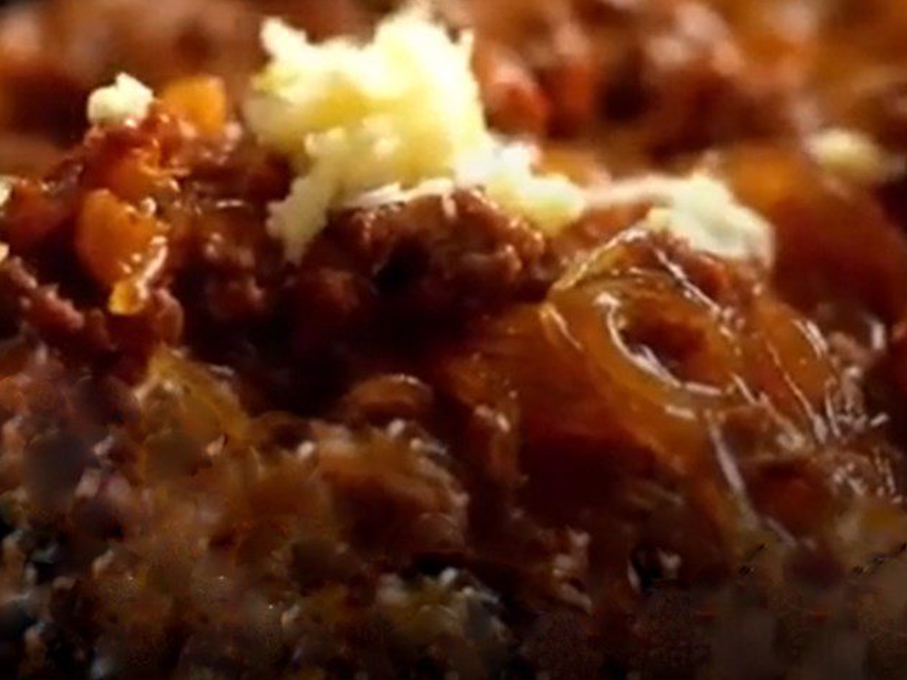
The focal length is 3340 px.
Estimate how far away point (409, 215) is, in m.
0.20
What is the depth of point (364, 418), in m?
0.19
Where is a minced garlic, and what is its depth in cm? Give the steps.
Pixel: (386, 126)
Edges: (251, 92), (578, 189)
Span in the image = √((578 − 251)² + (189 − 92)²) = 341 px
Real span ≈ 2.0 cm
Depth = focal length × real span ÷ span in the image = 3340 × 2.0 ÷ 341 = 19.6 cm
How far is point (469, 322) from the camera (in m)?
0.19
